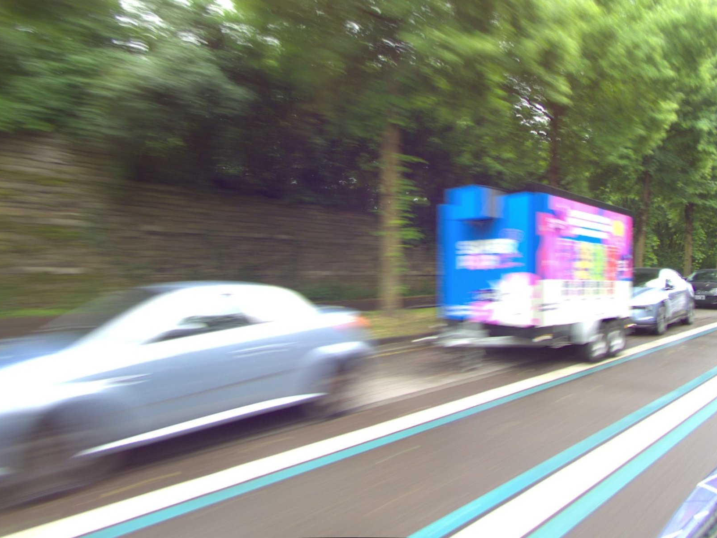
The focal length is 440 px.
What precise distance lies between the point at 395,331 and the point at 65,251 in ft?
26.1

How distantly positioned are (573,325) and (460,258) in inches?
79.7

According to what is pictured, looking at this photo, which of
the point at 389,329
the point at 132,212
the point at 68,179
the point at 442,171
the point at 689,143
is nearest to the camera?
the point at 389,329

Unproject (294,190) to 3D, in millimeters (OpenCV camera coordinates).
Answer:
(-2462, -2933, 17174)

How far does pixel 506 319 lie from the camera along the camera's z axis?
681cm

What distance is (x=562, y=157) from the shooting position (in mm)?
16029

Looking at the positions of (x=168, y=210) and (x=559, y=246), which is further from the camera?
(x=168, y=210)

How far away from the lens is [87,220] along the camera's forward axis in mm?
10791

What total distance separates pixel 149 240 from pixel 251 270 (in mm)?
2966

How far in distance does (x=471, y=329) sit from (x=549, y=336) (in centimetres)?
112

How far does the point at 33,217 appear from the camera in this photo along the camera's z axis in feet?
33.1

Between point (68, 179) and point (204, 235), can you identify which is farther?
point (204, 235)

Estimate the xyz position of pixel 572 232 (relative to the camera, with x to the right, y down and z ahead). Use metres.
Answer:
(3.39, -0.57, 7.06)

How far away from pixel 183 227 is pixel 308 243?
4123 millimetres

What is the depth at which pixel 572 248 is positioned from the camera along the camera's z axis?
7048 mm

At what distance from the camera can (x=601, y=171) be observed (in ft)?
65.0

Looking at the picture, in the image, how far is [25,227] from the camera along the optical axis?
32.7 ft

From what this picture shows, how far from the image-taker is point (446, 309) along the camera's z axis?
771 cm

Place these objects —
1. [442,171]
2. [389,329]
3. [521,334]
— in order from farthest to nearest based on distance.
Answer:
1. [442,171]
2. [389,329]
3. [521,334]

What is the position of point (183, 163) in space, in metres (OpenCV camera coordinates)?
(-4.94, -2.86, 12.48)

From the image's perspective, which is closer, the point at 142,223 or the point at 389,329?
the point at 389,329

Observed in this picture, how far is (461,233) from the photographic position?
7501 millimetres

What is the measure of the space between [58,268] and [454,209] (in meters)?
9.16
